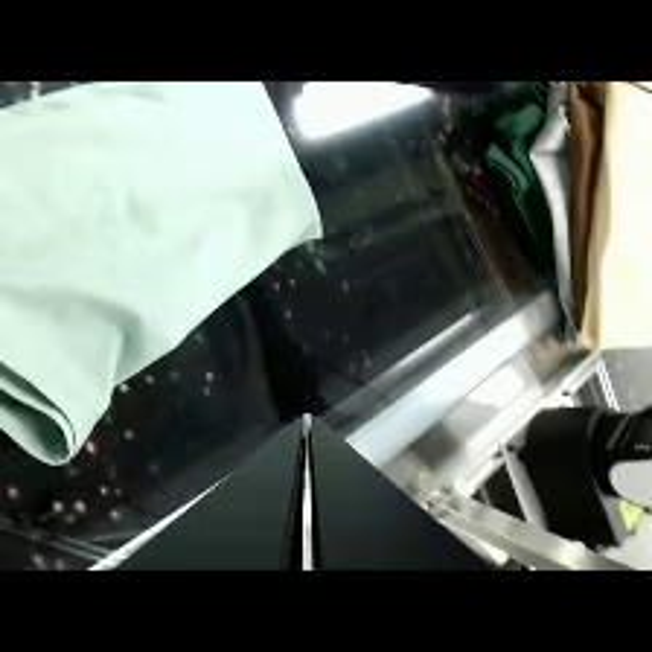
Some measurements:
Operator: Compute the depth of the spot at pixel <120, 420> in camera coordinates.
Robot: 47.4 cm.
Operator: Compute the depth of the spot at pixel <478, 484> in camera coordinates.
Robot: 67.9 cm.
Operator: Compute the depth of the spot at pixel <531, 170> in camera coordinates.
Robot: 77.9 cm.
Operator: Compute the depth of the spot at pixel <595, 414> in camera coordinates.
Robot: 69.7 cm.
Operator: Compute the depth of the spot at pixel <356, 231> in camera coordinates.
Robot: 63.2 cm.
Operator: Compute the depth of the spot at pixel <243, 208> in camera coordinates.
Robot: 52.1 cm.
